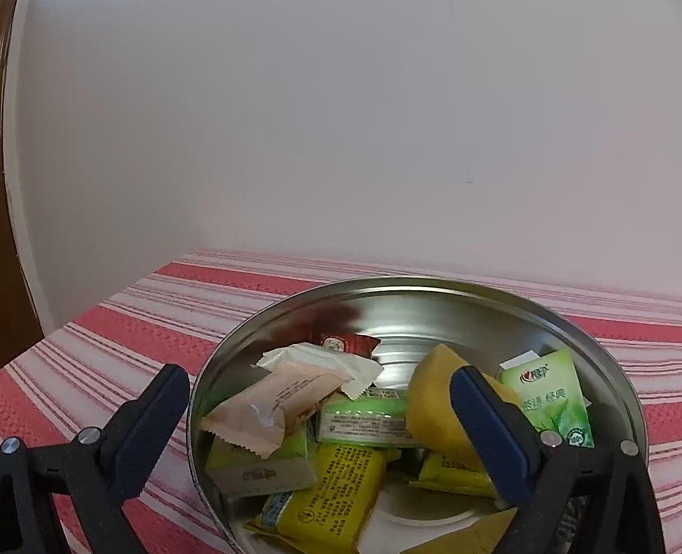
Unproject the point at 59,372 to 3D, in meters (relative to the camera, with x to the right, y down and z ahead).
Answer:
(-0.264, 0.094, 0.213)

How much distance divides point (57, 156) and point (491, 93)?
1003mm

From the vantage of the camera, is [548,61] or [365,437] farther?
[548,61]

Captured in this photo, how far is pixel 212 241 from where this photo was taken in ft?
1.862

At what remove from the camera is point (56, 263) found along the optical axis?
0.744m

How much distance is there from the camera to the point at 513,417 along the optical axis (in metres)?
0.077

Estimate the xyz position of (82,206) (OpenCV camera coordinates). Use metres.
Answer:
(-0.655, -0.177, 0.624)

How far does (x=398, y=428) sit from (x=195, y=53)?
61.3cm

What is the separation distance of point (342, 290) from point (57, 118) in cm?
90.7

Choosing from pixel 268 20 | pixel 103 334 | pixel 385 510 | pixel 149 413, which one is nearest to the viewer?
pixel 149 413

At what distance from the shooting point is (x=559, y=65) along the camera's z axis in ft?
1.013

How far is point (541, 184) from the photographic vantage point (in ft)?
1.292

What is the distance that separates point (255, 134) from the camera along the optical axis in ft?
1.545

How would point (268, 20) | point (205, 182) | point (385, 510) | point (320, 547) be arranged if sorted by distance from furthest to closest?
point (205, 182), point (268, 20), point (385, 510), point (320, 547)

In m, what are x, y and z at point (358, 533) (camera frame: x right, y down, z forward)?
(0.010, 0.114, 0.112)

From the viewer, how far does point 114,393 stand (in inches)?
8.15

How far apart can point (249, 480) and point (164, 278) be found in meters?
0.389

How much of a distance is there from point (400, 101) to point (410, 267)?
0.247 meters

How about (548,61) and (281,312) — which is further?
(548,61)

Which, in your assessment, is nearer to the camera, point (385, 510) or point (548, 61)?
point (385, 510)

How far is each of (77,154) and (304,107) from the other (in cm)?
61.3

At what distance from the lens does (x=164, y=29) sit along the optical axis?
16.43 inches

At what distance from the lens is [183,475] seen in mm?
146
